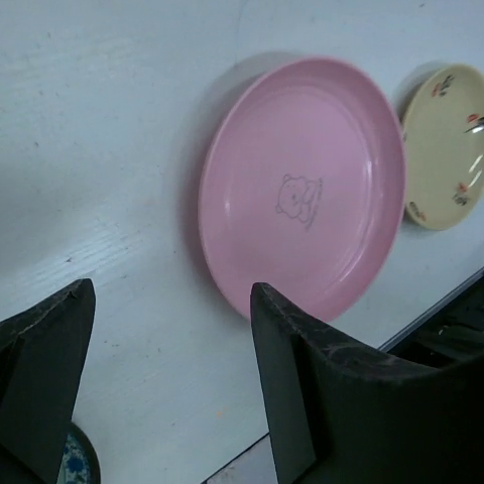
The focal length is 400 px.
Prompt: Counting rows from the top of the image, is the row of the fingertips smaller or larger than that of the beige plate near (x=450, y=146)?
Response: The row number is larger for the fingertips.

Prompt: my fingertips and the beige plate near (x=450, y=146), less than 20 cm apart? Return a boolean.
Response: False

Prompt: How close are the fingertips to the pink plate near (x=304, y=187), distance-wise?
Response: I estimate 20.5 cm.

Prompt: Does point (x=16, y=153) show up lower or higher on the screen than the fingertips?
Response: In the shot, point (x=16, y=153) appears higher than the fingertips.

